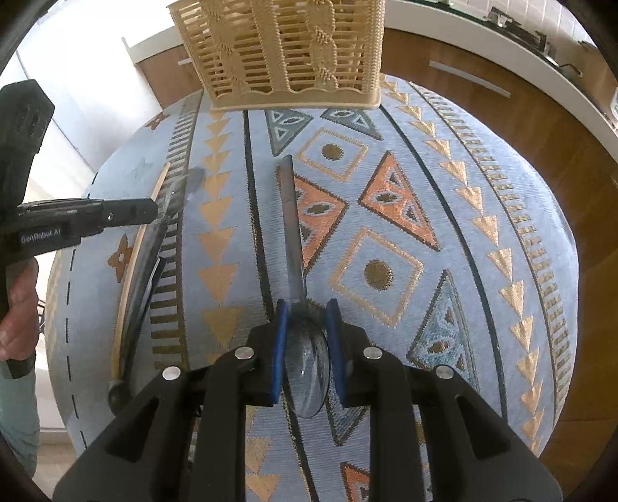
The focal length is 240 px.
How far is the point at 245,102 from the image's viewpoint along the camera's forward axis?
0.204 meters

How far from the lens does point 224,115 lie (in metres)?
0.213

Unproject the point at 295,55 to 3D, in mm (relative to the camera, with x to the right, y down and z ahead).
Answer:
(-10, -164, 148)

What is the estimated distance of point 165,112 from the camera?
0.244 m

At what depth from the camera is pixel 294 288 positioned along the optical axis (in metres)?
0.135

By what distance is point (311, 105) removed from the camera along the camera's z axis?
197 mm

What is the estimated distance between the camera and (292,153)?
176 mm

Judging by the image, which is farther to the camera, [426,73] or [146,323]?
[426,73]

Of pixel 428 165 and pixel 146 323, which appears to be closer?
pixel 146 323

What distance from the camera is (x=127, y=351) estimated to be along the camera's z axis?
12.7 cm

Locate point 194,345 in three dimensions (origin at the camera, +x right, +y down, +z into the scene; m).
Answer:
(-0.070, 0.058, 0.127)

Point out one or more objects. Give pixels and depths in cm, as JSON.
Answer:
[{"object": "basket", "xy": [286, 54], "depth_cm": 14.8}]

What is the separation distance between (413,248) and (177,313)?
0.156m

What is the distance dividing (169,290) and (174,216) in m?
0.060

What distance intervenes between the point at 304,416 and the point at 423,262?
4.46 inches

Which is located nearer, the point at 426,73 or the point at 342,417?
the point at 342,417

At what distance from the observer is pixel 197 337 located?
0.129 metres

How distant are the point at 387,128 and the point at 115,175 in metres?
0.304
